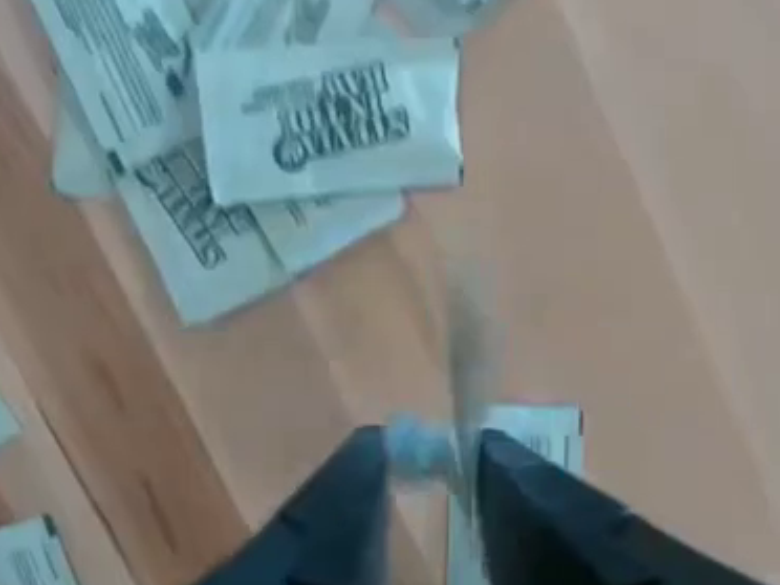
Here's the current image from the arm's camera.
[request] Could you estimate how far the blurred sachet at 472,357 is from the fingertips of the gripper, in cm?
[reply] 7.2 cm in a straight line.
